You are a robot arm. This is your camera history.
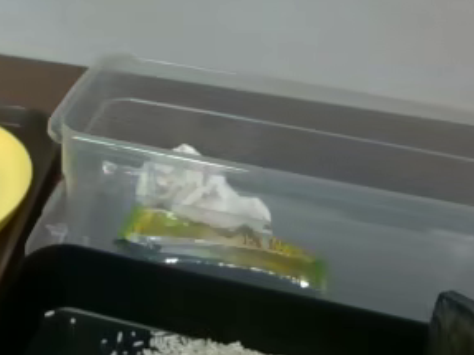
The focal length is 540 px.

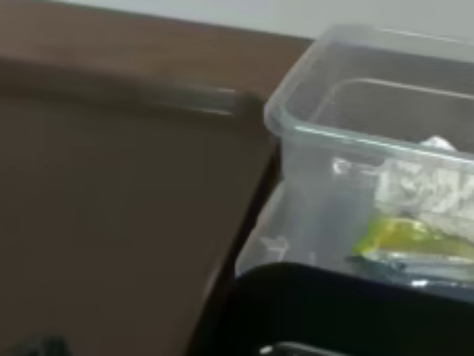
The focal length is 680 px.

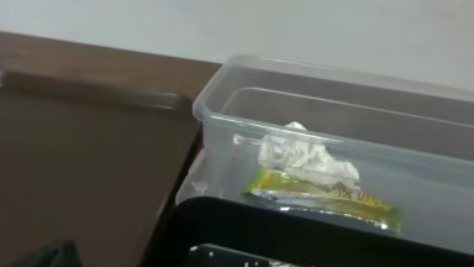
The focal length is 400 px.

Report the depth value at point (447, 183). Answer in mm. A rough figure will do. 378 mm
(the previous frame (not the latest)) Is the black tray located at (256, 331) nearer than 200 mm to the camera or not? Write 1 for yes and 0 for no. 0
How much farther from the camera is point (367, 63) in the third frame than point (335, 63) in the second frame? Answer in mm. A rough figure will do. 208 mm
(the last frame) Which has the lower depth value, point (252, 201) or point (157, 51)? Point (252, 201)
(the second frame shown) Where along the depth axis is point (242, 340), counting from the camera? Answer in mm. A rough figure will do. 306 mm
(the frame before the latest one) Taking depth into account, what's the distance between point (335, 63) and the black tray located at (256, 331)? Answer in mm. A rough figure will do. 147 mm
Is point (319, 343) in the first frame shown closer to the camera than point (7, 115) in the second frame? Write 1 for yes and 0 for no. 1
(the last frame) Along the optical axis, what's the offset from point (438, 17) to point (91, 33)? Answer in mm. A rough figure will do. 129 mm
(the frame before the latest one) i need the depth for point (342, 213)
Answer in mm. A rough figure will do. 362 mm
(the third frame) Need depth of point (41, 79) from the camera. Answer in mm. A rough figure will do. 510 mm
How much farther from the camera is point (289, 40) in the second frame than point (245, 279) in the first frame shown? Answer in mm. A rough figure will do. 277 mm
